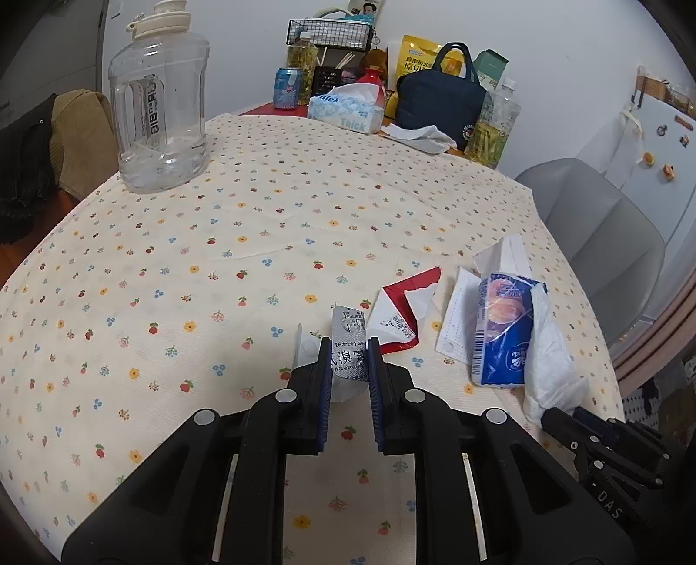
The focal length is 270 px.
How much distance separates the camera from the point at (257, 367)? -> 13.4cm.
Checking: how far is the point at (349, 329) from my camera right now? -> 12.6cm.
I'd like the distance from the camera to the point at (309, 403). -> 7.5cm.
The point at (547, 114) vs the point at (137, 278): is the first one farther from the camera? -> Yes.
What's the camera depth reading for the point at (302, 73)? -> 50.9cm.
From the camera's point of view, is the point at (480, 233) more than 40cm away? -> No.
